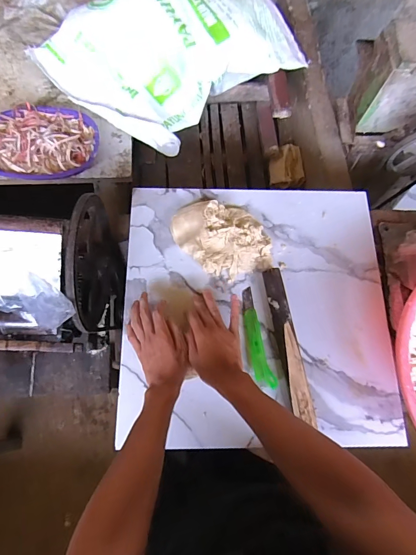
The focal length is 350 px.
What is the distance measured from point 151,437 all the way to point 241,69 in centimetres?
100.0

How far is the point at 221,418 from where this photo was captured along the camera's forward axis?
607mm

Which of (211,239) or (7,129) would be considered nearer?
(211,239)

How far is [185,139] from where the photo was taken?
1238 millimetres

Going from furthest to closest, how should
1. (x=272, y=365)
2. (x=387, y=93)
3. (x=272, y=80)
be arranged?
(x=272, y=80), (x=387, y=93), (x=272, y=365)

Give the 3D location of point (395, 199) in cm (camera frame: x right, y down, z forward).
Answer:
(68.0, -28.4, 127.4)

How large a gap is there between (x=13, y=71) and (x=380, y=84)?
1058 millimetres

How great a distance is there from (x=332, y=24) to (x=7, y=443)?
6.882ft

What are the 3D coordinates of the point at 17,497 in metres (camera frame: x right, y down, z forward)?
(-0.684, 0.793, 1.265)

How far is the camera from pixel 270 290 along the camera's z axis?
2.137 ft

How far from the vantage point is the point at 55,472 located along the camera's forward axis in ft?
4.297

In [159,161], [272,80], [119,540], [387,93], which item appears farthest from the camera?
[159,161]

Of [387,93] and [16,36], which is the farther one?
[16,36]

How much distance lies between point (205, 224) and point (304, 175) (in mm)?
650

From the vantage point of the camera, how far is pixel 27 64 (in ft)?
3.539

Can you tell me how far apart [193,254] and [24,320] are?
321mm

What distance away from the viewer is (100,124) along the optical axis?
1028mm

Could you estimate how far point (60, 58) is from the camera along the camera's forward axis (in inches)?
35.82

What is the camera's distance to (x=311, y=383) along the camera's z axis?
0.626m

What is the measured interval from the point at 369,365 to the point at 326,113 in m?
0.833

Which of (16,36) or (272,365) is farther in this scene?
(16,36)

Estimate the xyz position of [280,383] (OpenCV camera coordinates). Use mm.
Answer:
(129, 186, 621)

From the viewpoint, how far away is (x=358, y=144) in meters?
1.053
